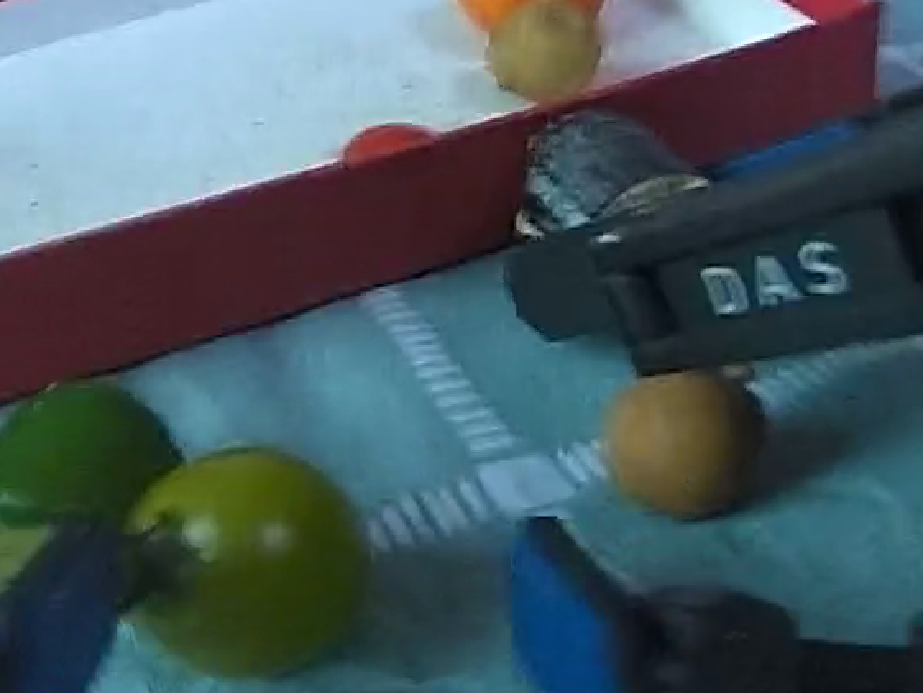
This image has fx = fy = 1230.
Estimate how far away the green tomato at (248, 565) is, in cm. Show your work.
Real size ≈ 3.1 cm
Endpoints: (244, 448), (252, 675)
Size in the image = √((252 - 244)² + (675 - 448)²) = 227 px
Distance from the camera = focal length · real size / size in the image = 1230 · 3.1 / 227 = 16.8 cm
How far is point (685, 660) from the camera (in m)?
0.089
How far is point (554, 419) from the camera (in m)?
0.214
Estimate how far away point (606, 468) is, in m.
0.190
